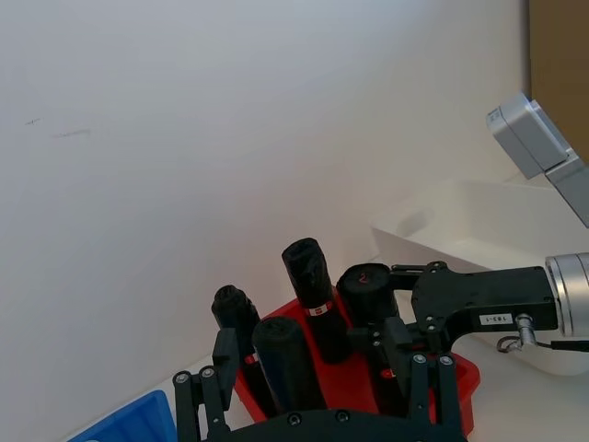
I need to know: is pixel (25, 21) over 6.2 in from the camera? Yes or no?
yes
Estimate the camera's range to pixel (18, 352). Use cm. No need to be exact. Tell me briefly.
Seen from the camera, pixel (18, 352) lies at a depth of 42 cm.
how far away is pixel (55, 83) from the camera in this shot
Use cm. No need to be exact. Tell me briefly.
The distance between the lens and pixel (55, 83) is 40 cm.
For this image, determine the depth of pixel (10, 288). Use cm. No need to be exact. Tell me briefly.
Pixel (10, 288) has a depth from the camera of 41 cm.
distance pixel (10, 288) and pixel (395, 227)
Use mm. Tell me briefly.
The direct distance between pixel (10, 288) and pixel (395, 227) works out to 508 mm.
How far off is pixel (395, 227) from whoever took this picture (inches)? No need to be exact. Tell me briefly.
The camera sees pixel (395, 227) at a depth of 22 in.
